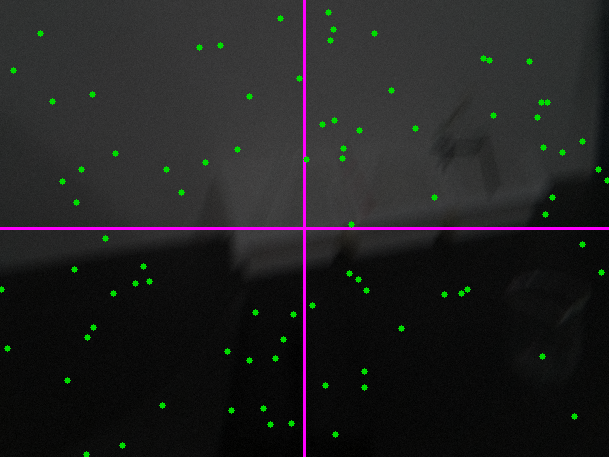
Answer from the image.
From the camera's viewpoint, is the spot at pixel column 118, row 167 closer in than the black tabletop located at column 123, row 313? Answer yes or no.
No
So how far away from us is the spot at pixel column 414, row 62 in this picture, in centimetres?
84.1 centimeters
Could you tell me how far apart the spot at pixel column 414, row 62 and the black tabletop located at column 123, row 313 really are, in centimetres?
63.4 centimeters
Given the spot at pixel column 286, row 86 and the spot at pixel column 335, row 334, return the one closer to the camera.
The spot at pixel column 335, row 334
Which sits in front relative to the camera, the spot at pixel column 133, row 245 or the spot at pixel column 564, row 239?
The spot at pixel column 564, row 239
